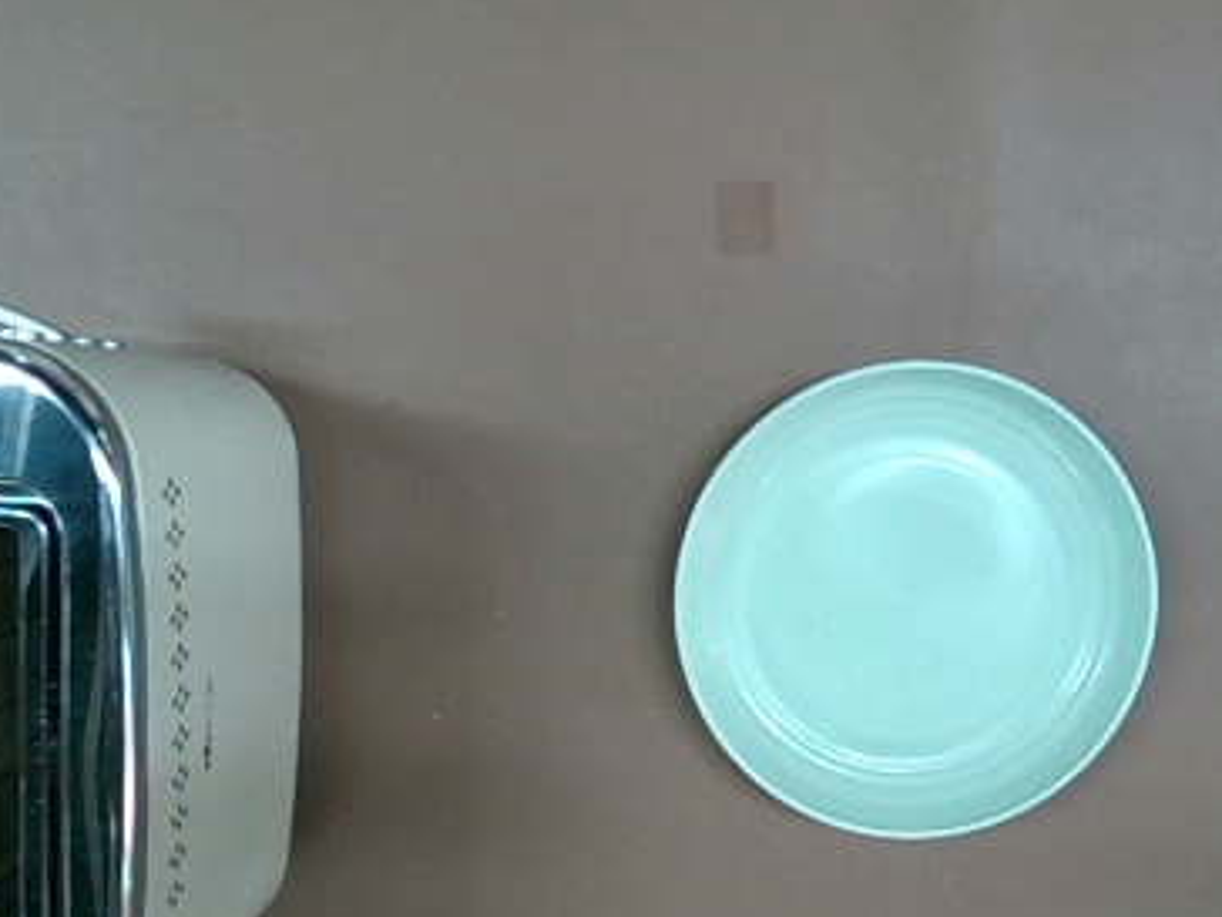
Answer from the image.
[request] In the real world, how wide is the pale mint-green plate seen at (918, 576) (centimeters)?
[reply] 19.9
